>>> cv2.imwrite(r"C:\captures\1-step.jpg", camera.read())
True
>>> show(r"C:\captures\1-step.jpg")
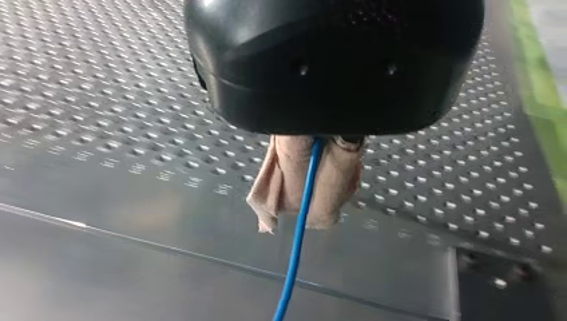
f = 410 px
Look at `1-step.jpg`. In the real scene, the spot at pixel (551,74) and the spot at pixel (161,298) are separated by 46.9 centimeters, point to point.
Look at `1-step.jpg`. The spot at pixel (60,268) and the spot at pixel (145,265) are 4.2 centimeters apart.
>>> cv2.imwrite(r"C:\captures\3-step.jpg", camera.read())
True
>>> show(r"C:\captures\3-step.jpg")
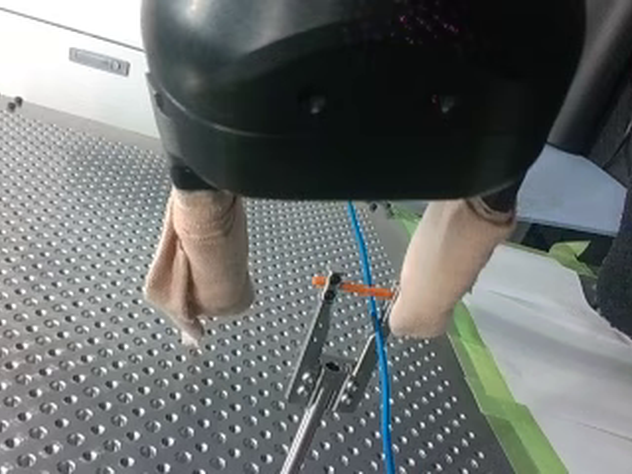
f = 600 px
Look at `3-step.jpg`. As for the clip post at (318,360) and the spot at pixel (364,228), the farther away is the spot at pixel (364,228).
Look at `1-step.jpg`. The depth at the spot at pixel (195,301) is 20.8 centimeters.
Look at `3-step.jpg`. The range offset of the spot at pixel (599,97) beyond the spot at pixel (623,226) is 42.9 centimeters.
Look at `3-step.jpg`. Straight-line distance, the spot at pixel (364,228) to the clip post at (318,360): 54.7 centimeters.
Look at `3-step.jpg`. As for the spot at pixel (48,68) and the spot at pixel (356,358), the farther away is the spot at pixel (48,68).
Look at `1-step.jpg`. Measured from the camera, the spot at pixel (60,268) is 21.3 centimeters away.
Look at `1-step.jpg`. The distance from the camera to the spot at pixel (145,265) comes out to 22.0 centimeters.
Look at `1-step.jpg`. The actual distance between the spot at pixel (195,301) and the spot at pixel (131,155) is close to 12.4 centimeters.
